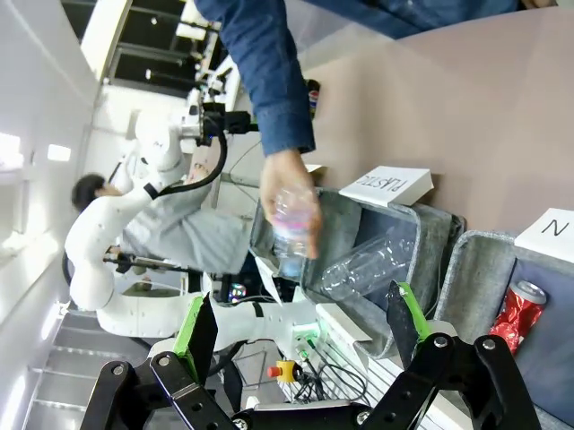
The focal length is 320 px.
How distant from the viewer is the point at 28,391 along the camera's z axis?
222.0cm

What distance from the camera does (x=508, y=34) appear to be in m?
0.353

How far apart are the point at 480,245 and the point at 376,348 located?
22.6cm

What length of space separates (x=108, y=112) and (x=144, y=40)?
1.402m

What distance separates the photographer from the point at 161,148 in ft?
2.501

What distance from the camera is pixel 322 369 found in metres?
0.896

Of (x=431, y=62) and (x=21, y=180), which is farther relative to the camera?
(x=21, y=180)

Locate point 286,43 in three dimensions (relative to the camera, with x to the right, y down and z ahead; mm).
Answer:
(-2, -299, 495)

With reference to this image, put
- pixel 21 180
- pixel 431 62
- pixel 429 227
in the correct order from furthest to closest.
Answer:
pixel 21 180 > pixel 431 62 > pixel 429 227

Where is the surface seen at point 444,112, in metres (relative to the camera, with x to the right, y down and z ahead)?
(0.257, -0.179, 0.475)

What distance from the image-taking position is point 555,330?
0.886 ft

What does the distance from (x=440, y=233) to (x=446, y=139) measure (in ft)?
0.557

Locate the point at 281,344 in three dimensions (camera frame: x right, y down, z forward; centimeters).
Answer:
(-2.0, 37.6, 95.3)

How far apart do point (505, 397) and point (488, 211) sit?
15.43 inches

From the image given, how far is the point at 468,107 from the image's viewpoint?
430mm

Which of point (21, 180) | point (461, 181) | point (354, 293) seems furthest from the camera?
point (21, 180)

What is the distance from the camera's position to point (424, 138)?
0.514 meters

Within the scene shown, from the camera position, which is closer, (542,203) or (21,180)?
(542,203)

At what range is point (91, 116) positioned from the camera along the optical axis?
4.474 m

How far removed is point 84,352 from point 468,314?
4274 mm

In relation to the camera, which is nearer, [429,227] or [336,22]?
[429,227]

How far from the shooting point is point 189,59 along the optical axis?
5.084 metres

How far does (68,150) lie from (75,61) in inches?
48.45
